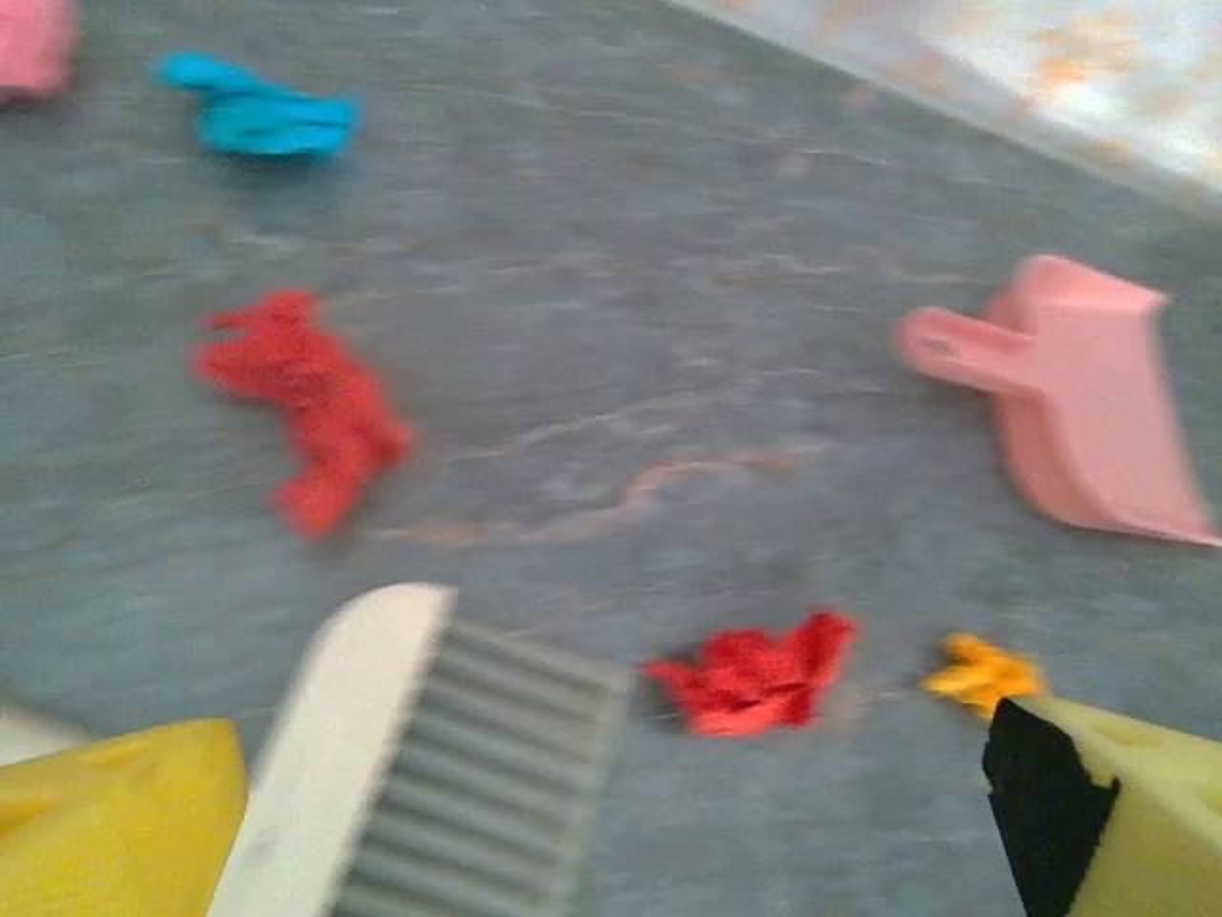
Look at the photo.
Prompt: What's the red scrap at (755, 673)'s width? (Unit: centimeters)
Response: 3.4 centimeters.

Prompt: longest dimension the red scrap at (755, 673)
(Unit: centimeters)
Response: 6.1 centimeters.

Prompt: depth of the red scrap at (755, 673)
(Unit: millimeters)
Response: 246 millimeters.

